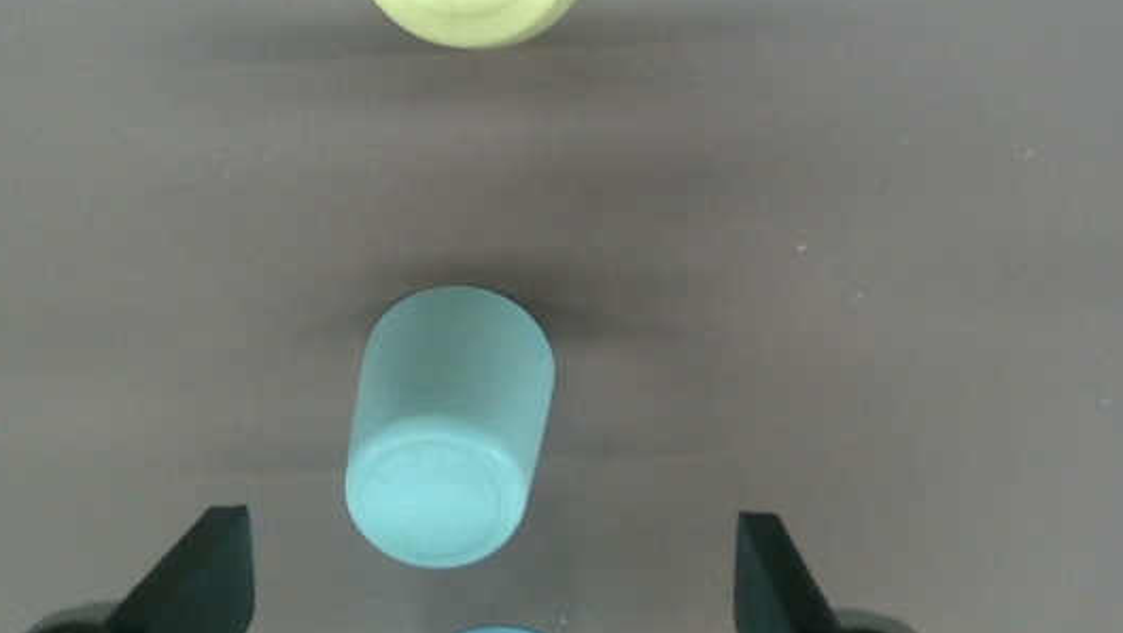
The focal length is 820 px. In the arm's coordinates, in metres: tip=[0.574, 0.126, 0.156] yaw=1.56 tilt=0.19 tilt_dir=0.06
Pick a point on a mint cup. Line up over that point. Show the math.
Mint cup: pixel (459, 368)
Spot straight below the gripper: (518, 263)
Gap right in the picture ~ -0.019 m
Gap up in the picture ~ -0.018 m
Picture right, in the arm's axes = (cos(yaw), sin(yaw)) = (cos(1.56), sin(1.56)) = (0.011, 1.000)
Picture up, in the arm's axes = (-sin(yaw), cos(yaw)) = (-1.000, 0.011)
Move = gap right * picture right + gap up * picture up = -0.019 * (0.011, 1.000) + (-0.018) * (-1.000, 0.011) = (0.018, -0.019) m
New position = tip + move = (0.574, 0.126) + (0.018, -0.019) = (0.592, 0.107) m
Distance to move = sqrt(0.018**2 + (-0.019)**2) = 0.026 m
Lined up to begin with (within 0.02 m)? 0.026 >= 0.02, so no
